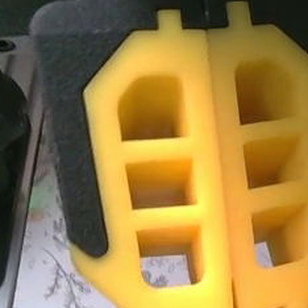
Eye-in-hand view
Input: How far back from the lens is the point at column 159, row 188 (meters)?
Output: 0.092 m.
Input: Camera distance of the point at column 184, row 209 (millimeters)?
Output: 84 mm.
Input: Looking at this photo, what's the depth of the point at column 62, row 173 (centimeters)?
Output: 8.3 cm.
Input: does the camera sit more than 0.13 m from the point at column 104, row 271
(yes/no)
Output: No.
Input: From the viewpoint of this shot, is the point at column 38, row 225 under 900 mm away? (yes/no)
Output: Yes.
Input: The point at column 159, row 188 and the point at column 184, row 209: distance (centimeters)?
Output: 0.9 cm.
